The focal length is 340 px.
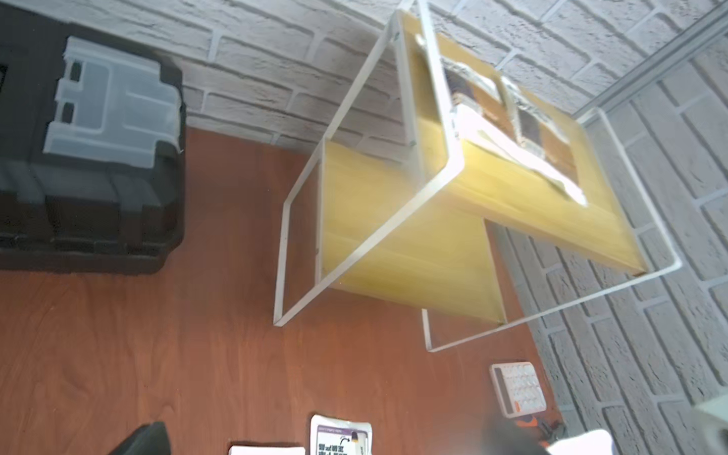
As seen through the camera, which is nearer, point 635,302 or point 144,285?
point 144,285

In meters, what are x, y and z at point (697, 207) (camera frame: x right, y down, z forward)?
(0.555, -0.030, 0.636)

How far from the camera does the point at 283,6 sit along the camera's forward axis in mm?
447

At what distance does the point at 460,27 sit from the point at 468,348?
51.2cm

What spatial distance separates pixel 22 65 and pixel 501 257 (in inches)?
35.14

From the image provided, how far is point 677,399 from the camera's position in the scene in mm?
626

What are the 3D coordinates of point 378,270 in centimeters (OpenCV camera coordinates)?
(1.5, 4.9, 40.7)

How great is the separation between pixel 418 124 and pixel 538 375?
675 mm

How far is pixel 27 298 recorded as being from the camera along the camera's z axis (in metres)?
0.333

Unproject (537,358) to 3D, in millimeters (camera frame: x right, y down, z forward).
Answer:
(363, 261, 756)

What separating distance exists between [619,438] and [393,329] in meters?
0.489

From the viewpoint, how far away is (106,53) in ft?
1.043

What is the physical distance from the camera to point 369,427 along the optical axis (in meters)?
0.483

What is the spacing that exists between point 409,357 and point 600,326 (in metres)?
0.420

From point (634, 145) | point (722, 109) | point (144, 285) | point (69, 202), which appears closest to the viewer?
point (69, 202)

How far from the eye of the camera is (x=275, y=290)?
0.498 m

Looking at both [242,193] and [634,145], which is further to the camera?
[634,145]

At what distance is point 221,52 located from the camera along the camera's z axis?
1.559 ft

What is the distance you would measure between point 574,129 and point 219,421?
0.541m

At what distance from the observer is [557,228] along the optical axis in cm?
30.9

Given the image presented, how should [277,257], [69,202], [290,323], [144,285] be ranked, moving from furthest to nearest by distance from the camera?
[277,257], [290,323], [144,285], [69,202]

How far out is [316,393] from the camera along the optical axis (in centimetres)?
46.5

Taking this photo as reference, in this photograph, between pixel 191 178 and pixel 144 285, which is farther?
pixel 191 178
